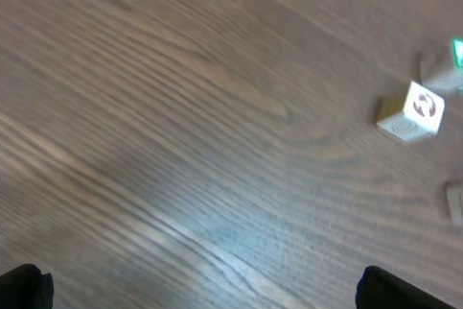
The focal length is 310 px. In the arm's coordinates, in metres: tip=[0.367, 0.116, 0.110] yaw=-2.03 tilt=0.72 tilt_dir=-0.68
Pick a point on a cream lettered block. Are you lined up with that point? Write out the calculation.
Cream lettered block: at (410, 111)
Spot straight below the gripper: (158, 265)
Offset right in the picture ≈ 0.183 m
Offset up in the picture ≈ 0.113 m
Picture right, in the arm's axes = (cos(yaw), sin(yaw)) = (cos(-2.03), sin(-2.03)) = (-0.443, -0.896)
Picture up, in the arm's axes = (-sin(yaw), cos(yaw)) = (0.896, -0.443)
Move = offset right · picture right + offset up · picture up = 0.183 · (-0.443, -0.896) + 0.113 · (0.896, -0.443) = (0.020, -0.214) m
Target = tip + move = (0.367, 0.116) + (0.020, -0.214) = (0.387, -0.098) m
Distance to move = √(0.020² + (-0.214)²) = 0.215 m
Lined up (within 0.02 m)? 0.215 ≥ 0.02, so no
